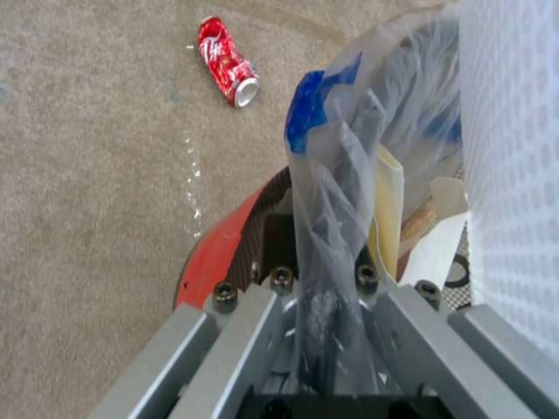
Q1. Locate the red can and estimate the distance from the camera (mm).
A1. 228,60, 525 millimetres

